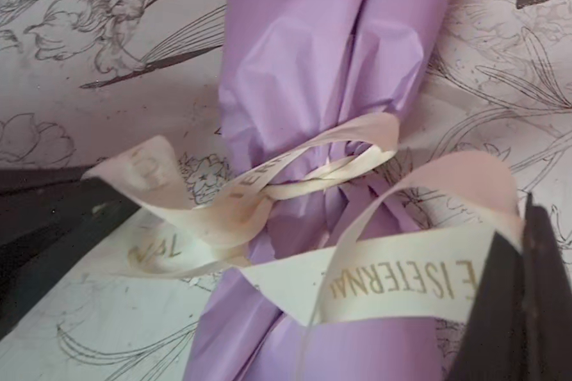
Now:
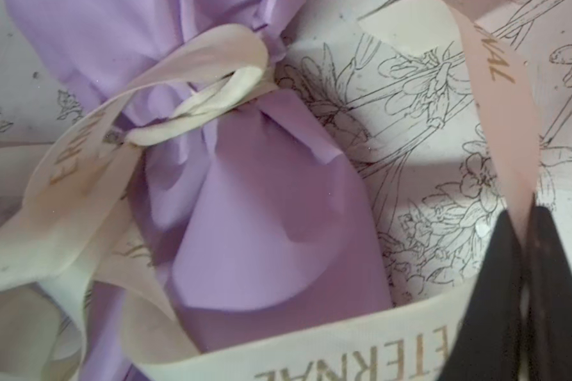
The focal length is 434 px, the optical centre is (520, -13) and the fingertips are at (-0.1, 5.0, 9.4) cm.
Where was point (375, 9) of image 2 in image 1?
[450, 127]
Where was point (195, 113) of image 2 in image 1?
[325, 178]
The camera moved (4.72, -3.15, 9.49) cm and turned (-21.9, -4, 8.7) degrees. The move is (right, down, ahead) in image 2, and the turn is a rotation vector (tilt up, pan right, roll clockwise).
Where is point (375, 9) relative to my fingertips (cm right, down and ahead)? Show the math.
In image 1: (450, 127)
Lens distortion: small
With the camera's turn undone = (450, 127) rotated by (21.9, 4, -8.7) degrees = (492, -37)
Disparity in x = 492 - 375 = 117 px
Pixels from centre = 492 - 520 = -28 px
Depth = (focal length × move right - pixels from centre × move ahead) / disparity = (434 × 4.72 - (-28) × 9.49) / 117 = (2048.48 - (-265.72)) / 117 = 2314.2 / 117 = 19.8 cm
Right of the camera = (x - centre x) × depth / focal length = (375 - 520) × 19.8 / 434 = -6.6 cm
Down from the camera = (y - centre y) × depth / focal length = (9 - (-13)) × 19.8 / 434 = 1.0 cm
From the fingertips = (right, down, depth) - fingertips = (-6.6, 1.0, 19.8) - (-0.1, 5.0, 9.4) = (-6.5, -4.0, 10.4) cm
Would the fingertips close on that exact spot? no
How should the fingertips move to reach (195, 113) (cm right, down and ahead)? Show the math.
In image 1: (325, 178)
Lens distortion: small
With the camera's turn undone = (325, 178) rotated by (21.9, 4, -8.7) degrees = (392, 21)
Disparity in x = 392 - 195 = 197 px
Pixels from centre = 392 - 520 = -128 px
Depth = (focal length × move right - pixels from centre × move ahead) / disparity = (434 × 4.72 - (-128) × 9.49) / 197 = (2048.48 - (-1214.72)) / 197 = 3263.2 / 197 = 16.6 cm
Right of the camera ≈ -12.5 cm
Down from the camera ≈ 4.5 cm
From the fingertips = (right, down, depth) - fingertips = (-12.5, 4.5, 16.6) - (-0.1, 5.0, 9.4) = (-12.4, -0.5, 7.2) cm
Would the fingertips close on that exact spot? no
